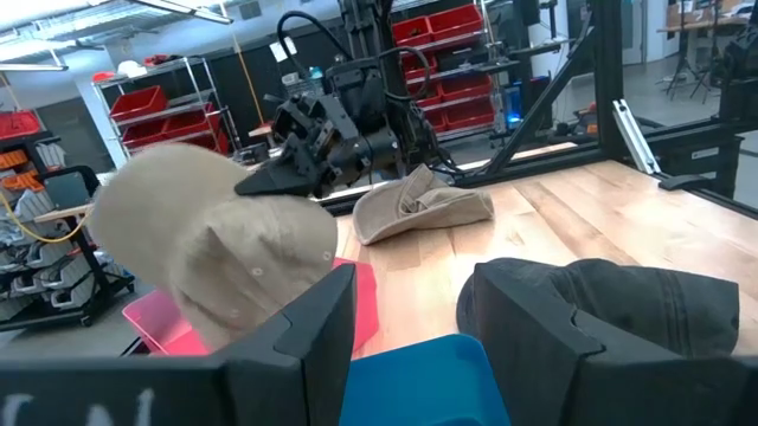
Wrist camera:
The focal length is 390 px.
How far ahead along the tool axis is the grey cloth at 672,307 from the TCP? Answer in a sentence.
In the pointing direction, the distance still to close between the jaws and the grey cloth at 672,307 is 0.146 meters.
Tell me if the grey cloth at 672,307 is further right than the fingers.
Yes
